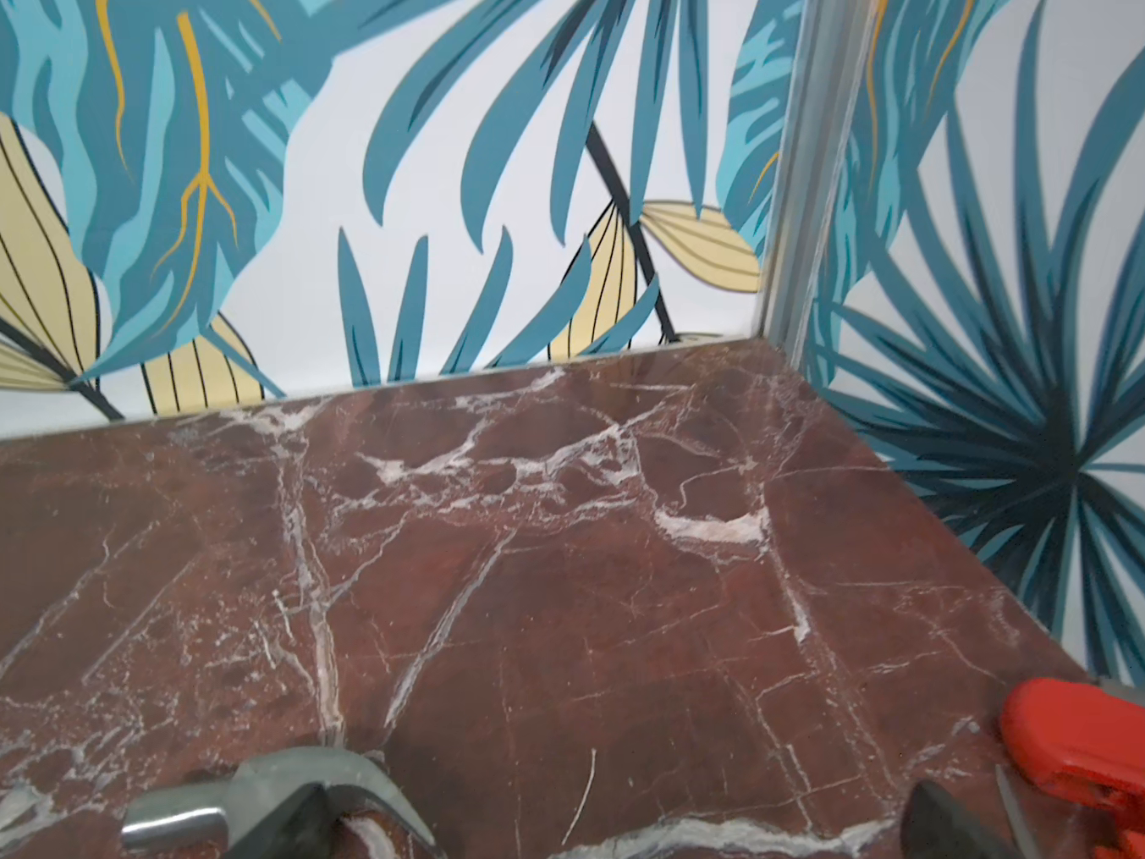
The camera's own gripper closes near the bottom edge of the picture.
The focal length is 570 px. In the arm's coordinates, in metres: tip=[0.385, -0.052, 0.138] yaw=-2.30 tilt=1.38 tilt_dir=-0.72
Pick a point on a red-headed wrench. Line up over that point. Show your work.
Red-headed wrench: at (1116, 778)
Going straight down, the gripper lands: below the picture
Gap right in the picture ≈ 0.177 m
Gap up in the picture ≈ 0.059 m
Picture right, in the arm's axes = (cos(yaw), sin(yaw)) = (cos(-2.30), sin(-2.30)) = (-0.666, -0.746)
Picture up, in the arm's axes = (-sin(yaw), cos(yaw)) = (0.746, -0.666)
Move = gap right × picture right + gap up × picture up = 0.177 × (-0.666, -0.746) + 0.059 × (0.746, -0.666) = (-0.074, -0.171) m
New position = tip + move = (0.385, -0.052) + (-0.074, -0.171) = (0.311, -0.223) m
Distance to move = √((-0.074)² + (-0.171)²) = 0.186 m
Lined up before the move (within 0.02 m)? 0.186 ≥ 0.02, so no
